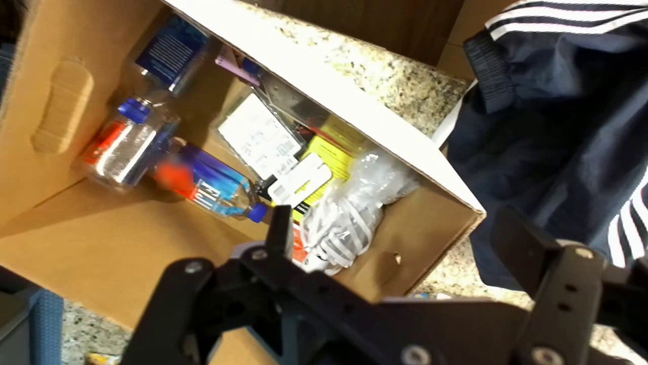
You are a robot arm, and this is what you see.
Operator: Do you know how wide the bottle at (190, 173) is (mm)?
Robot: About 76 mm
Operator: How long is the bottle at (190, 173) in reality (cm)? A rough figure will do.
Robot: About 17 cm
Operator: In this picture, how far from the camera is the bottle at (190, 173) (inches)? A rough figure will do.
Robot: About 21 in
